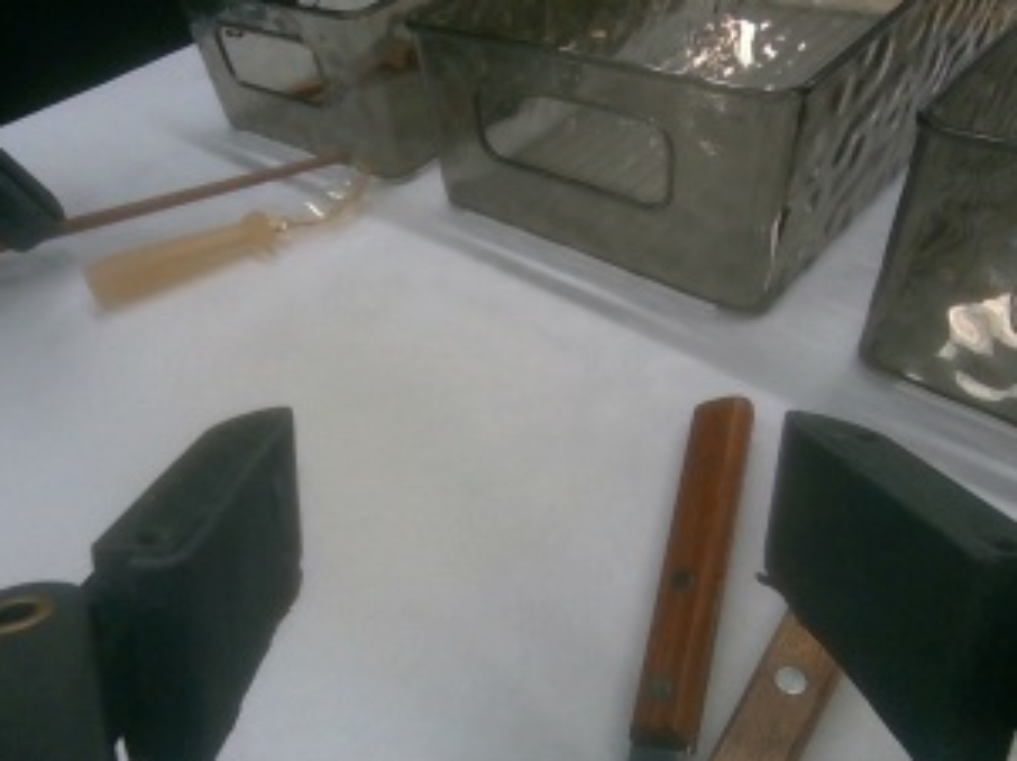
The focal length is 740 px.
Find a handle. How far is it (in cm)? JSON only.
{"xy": [712, 469], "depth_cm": 18.9}
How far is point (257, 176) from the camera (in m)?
0.364
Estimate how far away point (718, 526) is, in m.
0.177
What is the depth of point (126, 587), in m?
0.063
